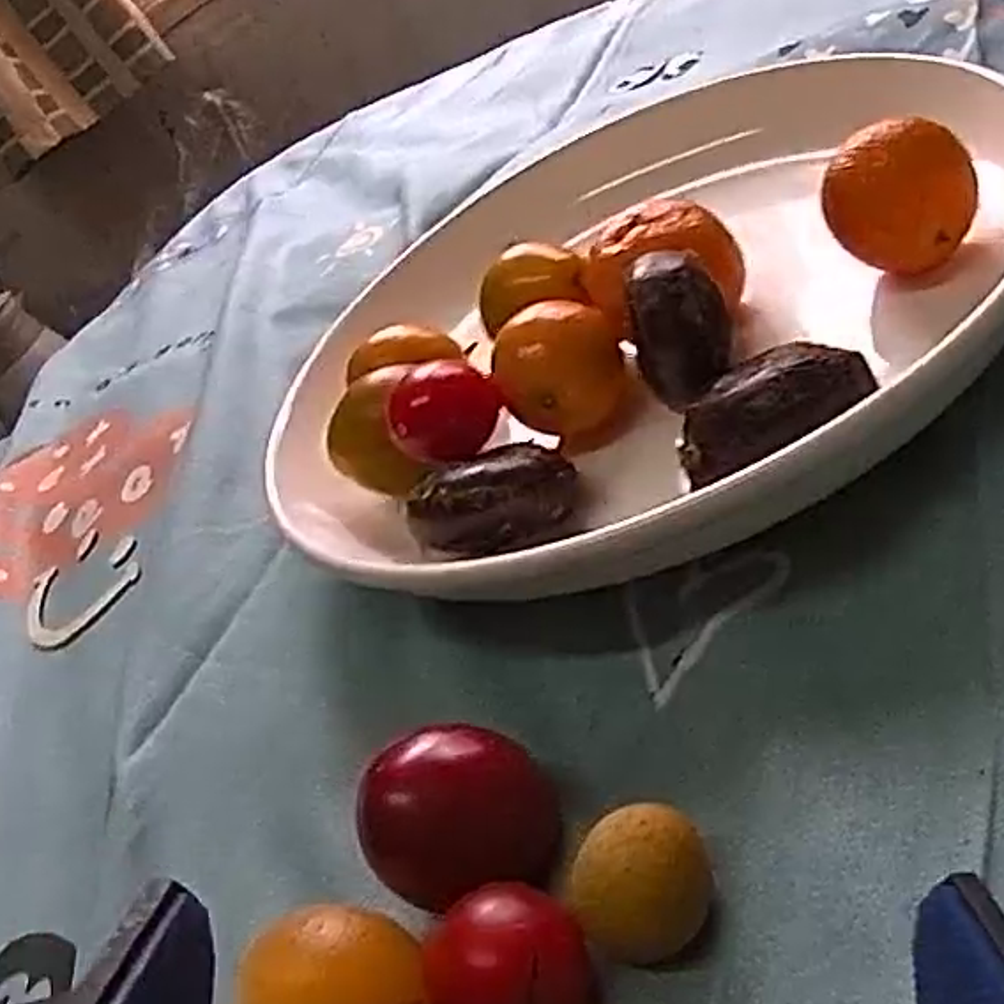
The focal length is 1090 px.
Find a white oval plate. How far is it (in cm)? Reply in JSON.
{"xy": [745, 144], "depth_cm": 36.6}
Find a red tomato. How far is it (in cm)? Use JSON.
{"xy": [441, 414], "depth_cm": 27.8}
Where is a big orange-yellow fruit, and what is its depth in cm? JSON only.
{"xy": [902, 184], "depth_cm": 25.5}
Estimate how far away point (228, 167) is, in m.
1.17
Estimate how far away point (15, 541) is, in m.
0.46
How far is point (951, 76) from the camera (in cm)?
30.0
